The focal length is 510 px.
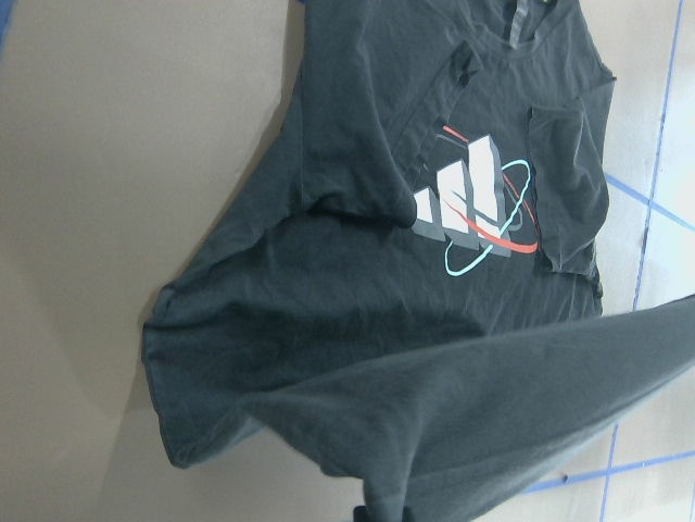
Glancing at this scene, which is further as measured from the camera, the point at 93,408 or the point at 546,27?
the point at 546,27

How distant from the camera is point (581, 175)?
0.61m

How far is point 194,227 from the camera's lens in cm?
32.5

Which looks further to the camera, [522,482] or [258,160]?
[258,160]

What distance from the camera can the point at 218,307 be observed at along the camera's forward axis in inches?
13.25

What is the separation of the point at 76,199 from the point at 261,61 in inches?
5.97

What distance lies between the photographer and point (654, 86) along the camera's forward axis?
0.72m

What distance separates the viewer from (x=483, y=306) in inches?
19.98

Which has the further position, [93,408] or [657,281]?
[657,281]

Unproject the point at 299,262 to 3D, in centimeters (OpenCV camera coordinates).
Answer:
(-3.6, -0.1, 37.2)

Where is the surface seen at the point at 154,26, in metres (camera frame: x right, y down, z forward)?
(-0.115, -0.141, 0.300)

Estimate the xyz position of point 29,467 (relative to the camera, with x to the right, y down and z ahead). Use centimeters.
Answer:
(-17.6, 11.2, 27.7)

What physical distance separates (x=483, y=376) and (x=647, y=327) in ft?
0.35

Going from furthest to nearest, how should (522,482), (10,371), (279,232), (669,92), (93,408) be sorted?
(669,92)
(279,232)
(93,408)
(10,371)
(522,482)

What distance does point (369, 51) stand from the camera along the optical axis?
397mm

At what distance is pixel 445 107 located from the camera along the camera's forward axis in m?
0.45

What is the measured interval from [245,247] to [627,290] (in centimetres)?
60.1

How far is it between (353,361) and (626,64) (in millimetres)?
565

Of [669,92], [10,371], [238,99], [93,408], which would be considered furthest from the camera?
[669,92]

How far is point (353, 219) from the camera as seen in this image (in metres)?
0.40

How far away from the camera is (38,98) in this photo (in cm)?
26.7

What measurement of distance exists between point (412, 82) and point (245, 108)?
157 mm

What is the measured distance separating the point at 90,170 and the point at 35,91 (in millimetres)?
47
